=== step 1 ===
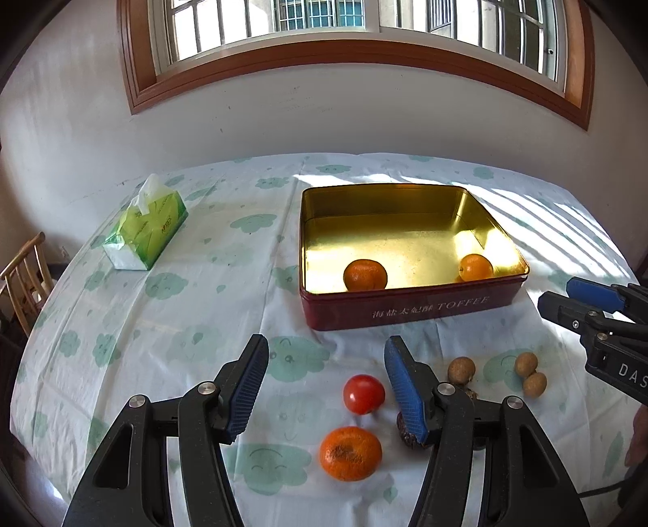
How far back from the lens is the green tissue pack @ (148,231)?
around 0.285m

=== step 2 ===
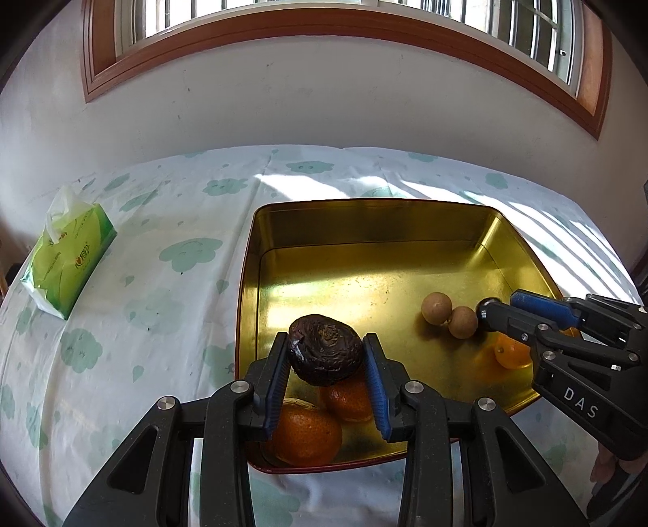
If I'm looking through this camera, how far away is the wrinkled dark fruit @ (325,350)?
around 0.099m

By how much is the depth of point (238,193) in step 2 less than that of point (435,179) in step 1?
0.140m

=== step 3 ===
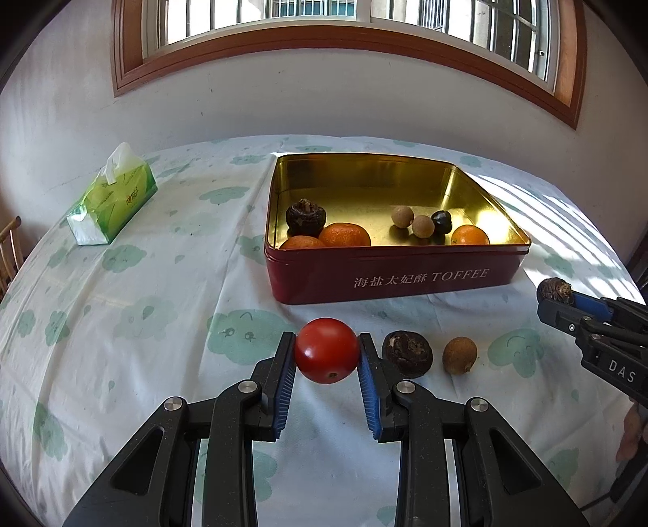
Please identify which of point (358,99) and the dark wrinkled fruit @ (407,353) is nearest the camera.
the dark wrinkled fruit @ (407,353)

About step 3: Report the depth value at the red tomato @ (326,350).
around 0.100m

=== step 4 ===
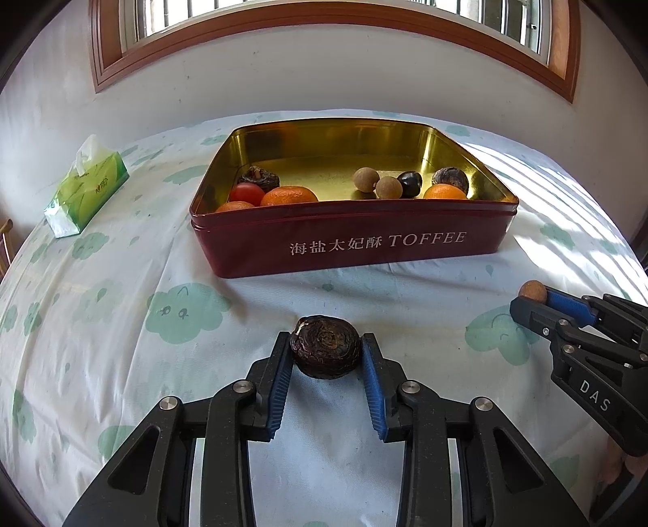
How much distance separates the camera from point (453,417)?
around 0.063m

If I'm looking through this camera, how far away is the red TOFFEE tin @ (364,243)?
around 0.151m

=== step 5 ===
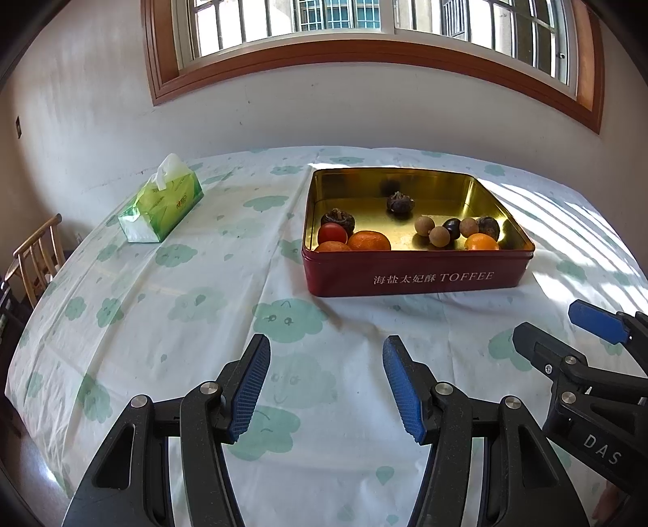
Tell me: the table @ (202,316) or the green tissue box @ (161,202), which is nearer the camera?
the table

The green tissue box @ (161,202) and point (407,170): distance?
around 0.361m

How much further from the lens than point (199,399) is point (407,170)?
around 0.244m

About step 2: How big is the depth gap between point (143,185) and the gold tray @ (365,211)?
around 0.116m

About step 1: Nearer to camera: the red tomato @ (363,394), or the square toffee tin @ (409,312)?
the red tomato

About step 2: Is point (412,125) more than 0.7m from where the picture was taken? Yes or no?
no

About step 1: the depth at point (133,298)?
around 0.257m

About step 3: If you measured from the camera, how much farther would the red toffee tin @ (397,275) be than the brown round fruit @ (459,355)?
around 0.037m

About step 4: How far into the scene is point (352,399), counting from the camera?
around 0.110m

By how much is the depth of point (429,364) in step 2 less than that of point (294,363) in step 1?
0.047m

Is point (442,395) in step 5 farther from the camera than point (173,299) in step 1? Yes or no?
no

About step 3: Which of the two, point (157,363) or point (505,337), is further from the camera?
point (505,337)

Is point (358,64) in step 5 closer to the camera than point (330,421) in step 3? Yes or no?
no

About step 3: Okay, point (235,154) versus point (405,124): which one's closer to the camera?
point (235,154)

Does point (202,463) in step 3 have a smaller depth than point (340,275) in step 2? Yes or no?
yes

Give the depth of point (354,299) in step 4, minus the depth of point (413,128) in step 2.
-0.316m

